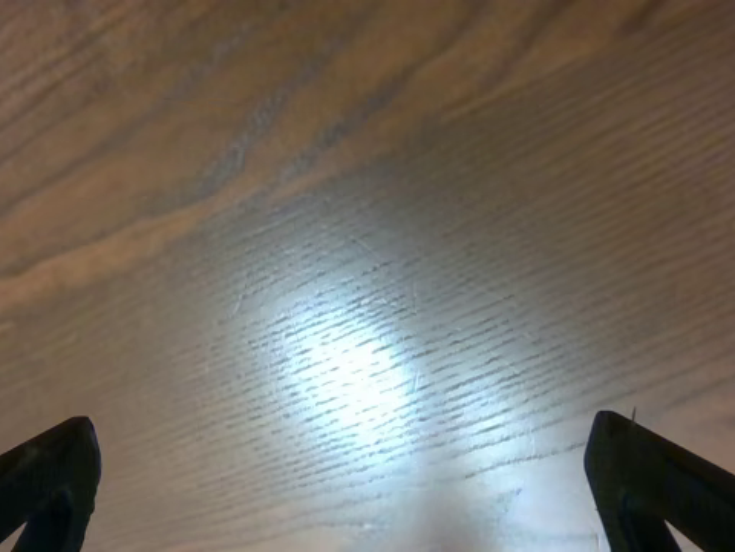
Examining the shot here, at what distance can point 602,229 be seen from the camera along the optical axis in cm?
20.1

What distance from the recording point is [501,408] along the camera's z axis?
23.4 cm

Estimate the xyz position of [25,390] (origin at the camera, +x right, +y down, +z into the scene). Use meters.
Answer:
(-0.175, 0.058, 0.242)

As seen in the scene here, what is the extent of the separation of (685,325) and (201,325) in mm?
210

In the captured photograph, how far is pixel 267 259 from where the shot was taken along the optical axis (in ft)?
0.69

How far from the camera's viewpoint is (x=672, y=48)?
176 mm

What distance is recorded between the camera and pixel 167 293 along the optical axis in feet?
0.72

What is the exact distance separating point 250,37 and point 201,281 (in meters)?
0.10

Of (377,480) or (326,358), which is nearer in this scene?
(326,358)

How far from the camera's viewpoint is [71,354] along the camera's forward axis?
0.765ft

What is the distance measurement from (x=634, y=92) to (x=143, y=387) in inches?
9.65

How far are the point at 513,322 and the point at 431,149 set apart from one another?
0.08m

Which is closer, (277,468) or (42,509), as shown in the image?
(42,509)

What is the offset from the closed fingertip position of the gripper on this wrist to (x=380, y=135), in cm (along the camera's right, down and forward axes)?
(1.1, -8.8, 9.6)

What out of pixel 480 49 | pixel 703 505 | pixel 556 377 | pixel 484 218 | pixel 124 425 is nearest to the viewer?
pixel 703 505

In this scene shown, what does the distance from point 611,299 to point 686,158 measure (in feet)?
0.20

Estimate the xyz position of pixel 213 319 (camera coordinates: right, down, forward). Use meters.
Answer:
(-0.070, 0.020, 0.223)

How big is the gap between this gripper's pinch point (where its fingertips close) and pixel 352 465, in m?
0.17

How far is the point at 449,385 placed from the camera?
0.23 meters

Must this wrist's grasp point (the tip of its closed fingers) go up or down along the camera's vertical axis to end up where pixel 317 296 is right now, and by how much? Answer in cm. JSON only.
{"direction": "up", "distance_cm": 2.5}

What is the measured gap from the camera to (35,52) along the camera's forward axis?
0.600 ft

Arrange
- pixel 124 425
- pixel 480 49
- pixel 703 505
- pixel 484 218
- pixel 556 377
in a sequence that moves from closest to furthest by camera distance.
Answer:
pixel 703 505 → pixel 480 49 → pixel 484 218 → pixel 556 377 → pixel 124 425

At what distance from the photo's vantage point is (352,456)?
0.25 meters

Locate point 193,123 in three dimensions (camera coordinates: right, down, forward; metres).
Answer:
(-0.068, -0.060, 0.191)

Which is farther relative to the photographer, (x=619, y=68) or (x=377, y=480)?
(x=377, y=480)

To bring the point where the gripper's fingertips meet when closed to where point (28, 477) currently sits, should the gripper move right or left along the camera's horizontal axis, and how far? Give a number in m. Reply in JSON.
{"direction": "left", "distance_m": 0.045}

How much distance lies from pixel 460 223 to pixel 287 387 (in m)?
0.11
